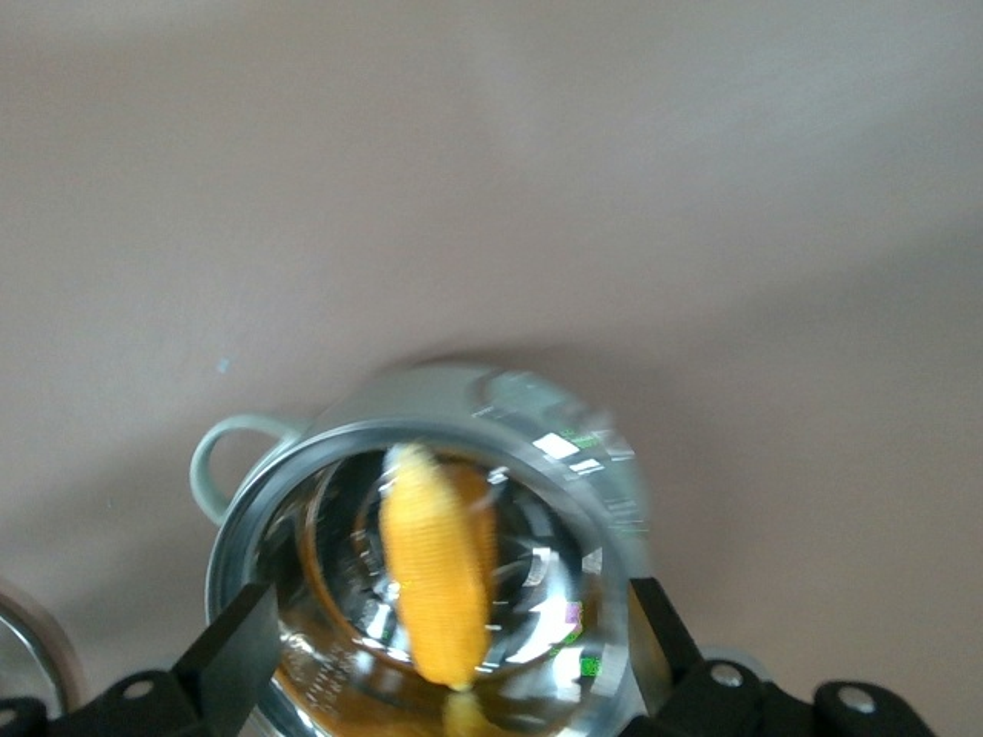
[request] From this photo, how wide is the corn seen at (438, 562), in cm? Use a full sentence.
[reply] From the image, the width of the corn seen at (438, 562) is estimated at 5 cm.
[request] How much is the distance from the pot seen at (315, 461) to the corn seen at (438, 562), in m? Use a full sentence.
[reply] The estimated distance from the corn seen at (438, 562) to the pot seen at (315, 461) is 0.09 m.
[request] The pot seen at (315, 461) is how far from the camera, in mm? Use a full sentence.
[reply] The distance between the lens and the pot seen at (315, 461) is 301 mm.
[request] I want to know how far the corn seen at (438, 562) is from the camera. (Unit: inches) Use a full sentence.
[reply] The corn seen at (438, 562) has a depth from the camera of 13 in.
